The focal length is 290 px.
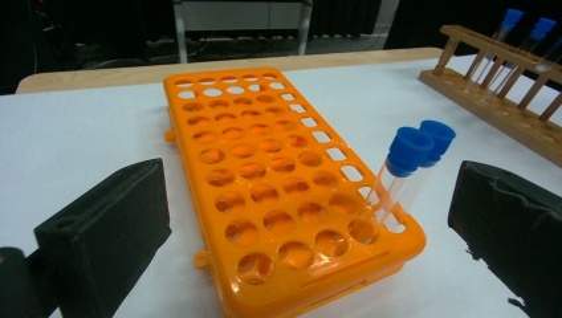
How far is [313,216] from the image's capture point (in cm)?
17.8

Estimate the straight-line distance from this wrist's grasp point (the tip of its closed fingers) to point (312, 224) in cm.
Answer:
6.5

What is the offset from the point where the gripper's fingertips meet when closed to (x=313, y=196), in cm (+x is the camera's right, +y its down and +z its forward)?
(1.1, 1.7, 7.2)

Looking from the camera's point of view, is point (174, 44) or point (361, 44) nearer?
point (174, 44)

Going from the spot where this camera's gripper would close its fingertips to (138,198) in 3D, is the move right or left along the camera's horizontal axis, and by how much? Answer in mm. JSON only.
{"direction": "left", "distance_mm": 47}

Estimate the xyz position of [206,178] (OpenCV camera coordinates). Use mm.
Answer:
(-48, 12, 187)

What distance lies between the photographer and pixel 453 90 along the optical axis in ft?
1.387

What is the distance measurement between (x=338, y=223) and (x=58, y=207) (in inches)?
8.05

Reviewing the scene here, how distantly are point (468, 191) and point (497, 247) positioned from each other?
16 millimetres

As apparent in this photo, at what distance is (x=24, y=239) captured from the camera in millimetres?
192

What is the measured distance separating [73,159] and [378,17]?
2.826 m

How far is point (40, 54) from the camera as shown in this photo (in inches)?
44.72

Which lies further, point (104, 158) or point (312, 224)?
point (104, 158)

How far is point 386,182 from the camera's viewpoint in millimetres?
142

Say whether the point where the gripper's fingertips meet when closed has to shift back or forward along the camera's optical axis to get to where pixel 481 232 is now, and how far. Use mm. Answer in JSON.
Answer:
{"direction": "back", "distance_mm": 36}

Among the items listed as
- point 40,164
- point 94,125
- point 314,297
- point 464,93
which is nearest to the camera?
point 314,297

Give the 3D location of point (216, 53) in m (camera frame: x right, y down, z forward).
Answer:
(-0.430, -0.718, 1.949)

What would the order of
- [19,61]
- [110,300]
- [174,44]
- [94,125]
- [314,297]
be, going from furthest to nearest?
[174,44], [19,61], [94,125], [314,297], [110,300]

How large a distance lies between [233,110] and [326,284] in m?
0.163

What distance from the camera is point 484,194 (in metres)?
0.075

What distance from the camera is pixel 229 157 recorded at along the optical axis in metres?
0.205

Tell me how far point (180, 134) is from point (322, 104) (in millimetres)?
211

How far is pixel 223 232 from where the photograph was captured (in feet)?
0.517

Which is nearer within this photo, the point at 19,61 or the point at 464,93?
the point at 464,93

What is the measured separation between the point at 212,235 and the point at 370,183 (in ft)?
0.367

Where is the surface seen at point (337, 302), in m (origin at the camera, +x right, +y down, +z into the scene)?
(0.037, 0.092, 0.184)

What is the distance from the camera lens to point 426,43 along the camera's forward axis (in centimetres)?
134.0
